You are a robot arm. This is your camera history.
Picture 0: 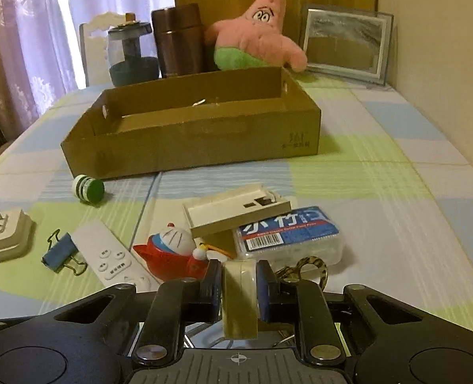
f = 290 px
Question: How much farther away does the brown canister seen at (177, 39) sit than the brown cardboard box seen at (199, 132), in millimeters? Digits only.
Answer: 222

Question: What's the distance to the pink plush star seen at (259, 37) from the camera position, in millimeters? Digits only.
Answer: 543

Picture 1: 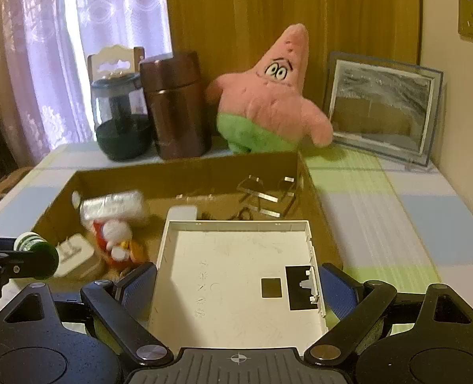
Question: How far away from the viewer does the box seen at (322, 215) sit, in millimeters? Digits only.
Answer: 284

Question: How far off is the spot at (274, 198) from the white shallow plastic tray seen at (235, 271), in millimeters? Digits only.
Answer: 269

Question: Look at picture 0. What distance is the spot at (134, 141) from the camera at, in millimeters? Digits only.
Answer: 340

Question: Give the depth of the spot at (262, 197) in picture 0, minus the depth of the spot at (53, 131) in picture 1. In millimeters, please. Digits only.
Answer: -1268

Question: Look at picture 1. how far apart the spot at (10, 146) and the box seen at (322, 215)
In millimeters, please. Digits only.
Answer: 2260

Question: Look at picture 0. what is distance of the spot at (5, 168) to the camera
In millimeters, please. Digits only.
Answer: 423

